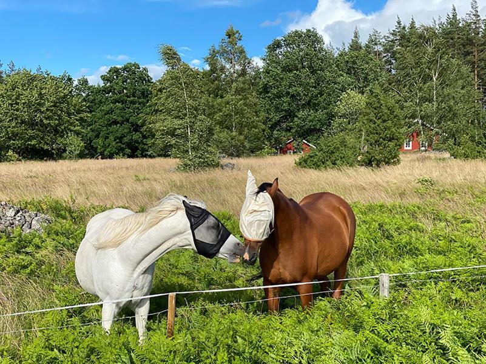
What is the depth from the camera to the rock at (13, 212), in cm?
763.3
